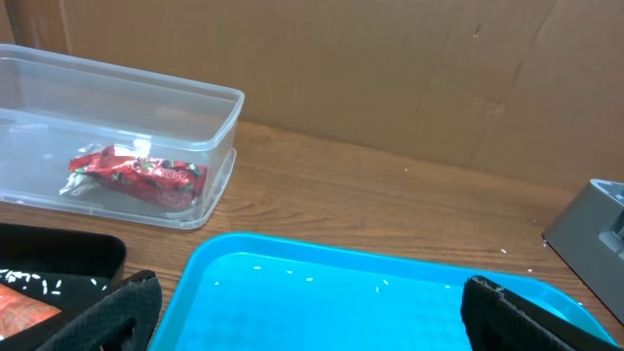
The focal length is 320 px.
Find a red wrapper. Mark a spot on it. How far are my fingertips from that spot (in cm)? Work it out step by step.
Where the fingertips would meet: pixel (309, 288), depth ~ 9.5 cm
Red wrapper: pixel (166, 181), depth ~ 30.4 cm
Ahead = object depth - fingertip depth = 30.4 - 9.5 = 20.9 cm
Right of the fingertips ~ -14.0 cm
Down from the fingertips ~ -2.9 cm
Straight-line distance = sqrt(ahead**2 + right**2 + down**2) = sqrt(20.9**2 + (-14.0)**2 + (-2.9)**2) = 25.3 cm
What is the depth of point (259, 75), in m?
0.567
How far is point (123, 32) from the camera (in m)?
0.543
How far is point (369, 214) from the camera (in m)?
0.433
